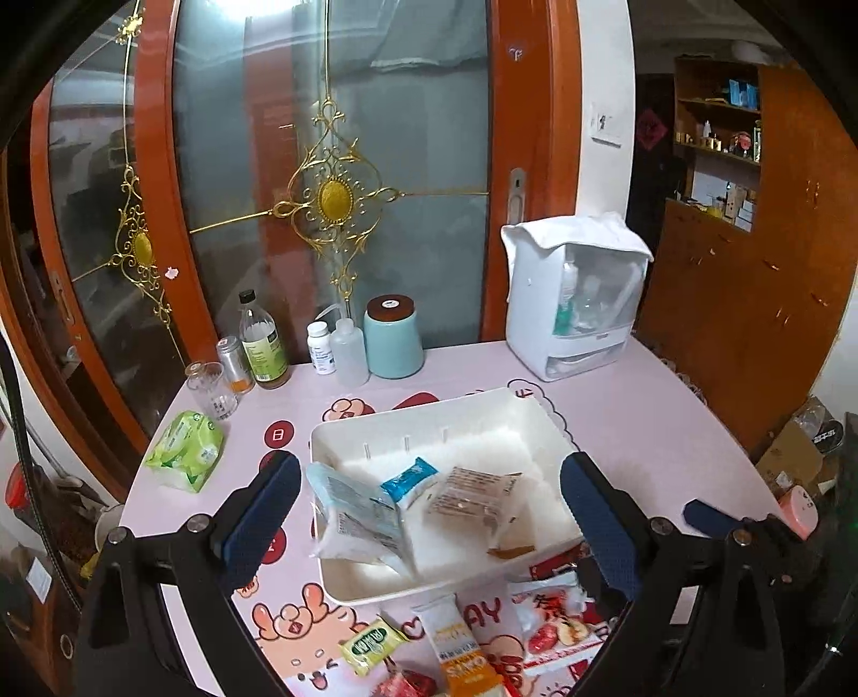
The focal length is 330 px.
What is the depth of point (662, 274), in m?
1.75
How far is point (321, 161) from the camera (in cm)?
48.0
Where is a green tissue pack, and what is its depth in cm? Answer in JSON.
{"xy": [183, 458], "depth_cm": 40.6}
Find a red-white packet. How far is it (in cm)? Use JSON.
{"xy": [552, 613], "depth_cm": 24.3}
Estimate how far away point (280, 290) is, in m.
0.61
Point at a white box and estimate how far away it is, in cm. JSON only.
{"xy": [496, 431], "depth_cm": 51.1}
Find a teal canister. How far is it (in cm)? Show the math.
Position in the image: (394, 349)
Endpoints: (387, 294), (398, 378)
Size in pixels = sqrt((398 - 387)**2 + (378 - 294)**2) = 85 px
Actual size ~ 15.7 cm
Distance from the camera = focal length * actual size / size in pixels = 330 * 15.7 / 85 = 61.0 cm
